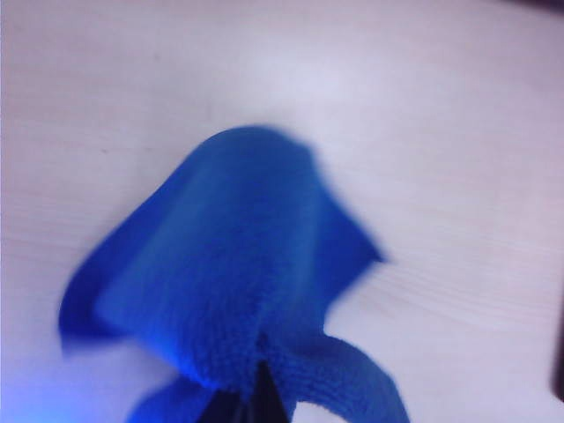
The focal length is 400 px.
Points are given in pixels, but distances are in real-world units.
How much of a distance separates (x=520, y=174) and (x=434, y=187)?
6.4cm

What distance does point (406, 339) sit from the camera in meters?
0.273

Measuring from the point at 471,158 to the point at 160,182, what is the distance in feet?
0.671

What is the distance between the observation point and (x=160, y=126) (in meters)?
0.239

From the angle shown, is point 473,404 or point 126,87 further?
point 473,404

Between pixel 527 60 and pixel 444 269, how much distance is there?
154 mm

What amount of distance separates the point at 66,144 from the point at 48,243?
0.058 meters

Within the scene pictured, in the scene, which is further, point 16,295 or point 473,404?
point 473,404

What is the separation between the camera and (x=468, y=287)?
278mm

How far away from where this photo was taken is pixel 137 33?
0.770 ft

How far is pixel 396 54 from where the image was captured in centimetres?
26.0

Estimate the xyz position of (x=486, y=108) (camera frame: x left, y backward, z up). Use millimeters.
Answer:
(-135, -273, 69)

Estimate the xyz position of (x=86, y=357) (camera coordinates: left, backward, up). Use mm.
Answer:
(119, -239, -87)

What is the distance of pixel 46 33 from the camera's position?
0.745ft

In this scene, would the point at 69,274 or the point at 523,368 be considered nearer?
the point at 69,274

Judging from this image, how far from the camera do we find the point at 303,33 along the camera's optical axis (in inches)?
9.85

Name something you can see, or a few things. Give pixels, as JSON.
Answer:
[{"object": "blue rag", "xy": [239, 265]}]

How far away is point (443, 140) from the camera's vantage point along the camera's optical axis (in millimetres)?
269
